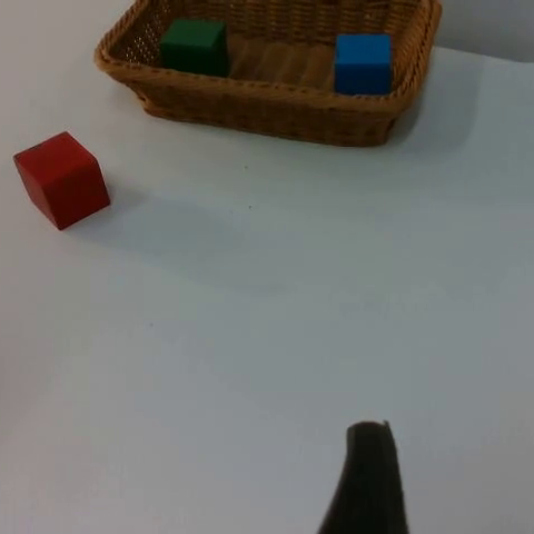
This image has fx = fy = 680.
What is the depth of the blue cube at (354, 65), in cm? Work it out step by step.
Real size ≈ 4.7 cm
Opposite edges: (335, 65), (389, 65)
Size in the image = 389 - 335 = 54 px
Distance from the camera = focal length · real size / size in the image = 680 · 4.7 / 54 = 59.2 cm
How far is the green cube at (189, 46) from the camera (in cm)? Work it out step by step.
Real size ≈ 6.0 cm
Opposite edges: (160, 45), (225, 49)
Size in the image = √((225 - 160)² + (49 - 45)²) = 65 px
Distance from the camera = focal length · real size / size in the image = 680 · 6.0 / 65 = 62.8 cm
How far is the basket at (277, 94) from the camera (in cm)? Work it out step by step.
Real size ≈ 27.6 cm
Opposite edges: (106, 72), (425, 72)
Size in the image = 425 - 106 = 319 px
Distance from the camera = focal length · real size / size in the image = 680 · 27.6 / 319 = 58.8 cm
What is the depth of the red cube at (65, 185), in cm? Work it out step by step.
Real size ≈ 6.7 cm
Opposite edges: (44, 141), (82, 218)
Size in the image = √((82 - 44)² + (218 - 141)²) = 86 px
Distance from the camera = focal length · real size / size in the image = 680 · 6.7 / 86 = 53.0 cm
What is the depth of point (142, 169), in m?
0.603
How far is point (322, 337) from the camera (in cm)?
48.0
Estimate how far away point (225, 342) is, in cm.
47.8
